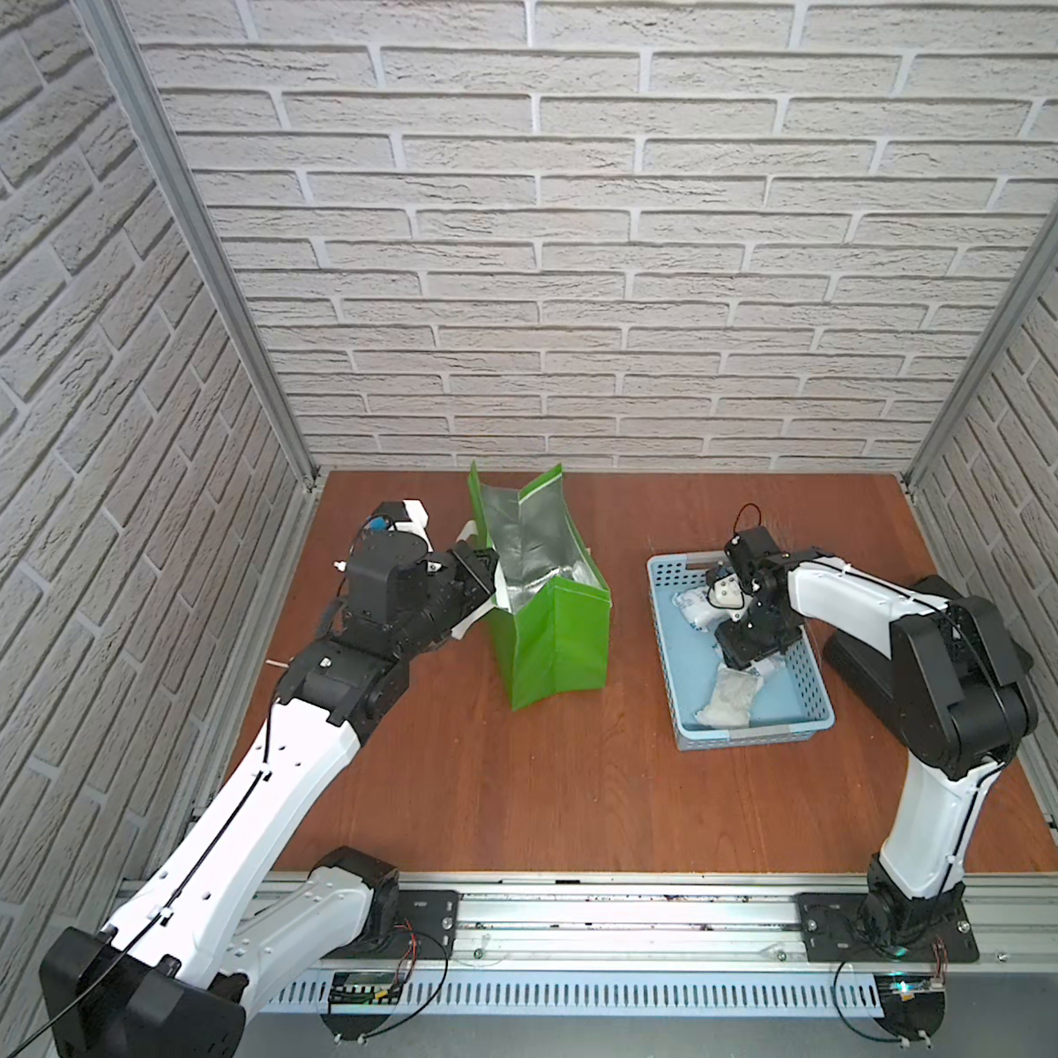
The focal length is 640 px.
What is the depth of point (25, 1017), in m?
0.647
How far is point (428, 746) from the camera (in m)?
0.898
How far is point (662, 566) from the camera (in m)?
1.007
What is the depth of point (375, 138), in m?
0.816
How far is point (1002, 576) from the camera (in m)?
1.019
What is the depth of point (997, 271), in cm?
95.2
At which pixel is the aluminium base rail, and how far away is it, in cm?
(583, 950), 75.7 cm
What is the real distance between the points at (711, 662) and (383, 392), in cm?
72.4
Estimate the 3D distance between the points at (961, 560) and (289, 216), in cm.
121.1
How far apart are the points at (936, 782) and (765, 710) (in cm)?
37.7
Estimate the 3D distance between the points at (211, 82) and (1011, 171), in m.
1.019
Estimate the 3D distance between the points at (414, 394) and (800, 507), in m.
0.735
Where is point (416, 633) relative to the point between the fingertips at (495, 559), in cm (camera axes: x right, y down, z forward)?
-5.3, 6.3, -15.6
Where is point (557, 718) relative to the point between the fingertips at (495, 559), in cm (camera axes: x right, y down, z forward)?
6.6, 24.0, 18.6
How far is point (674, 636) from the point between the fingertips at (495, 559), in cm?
36.8
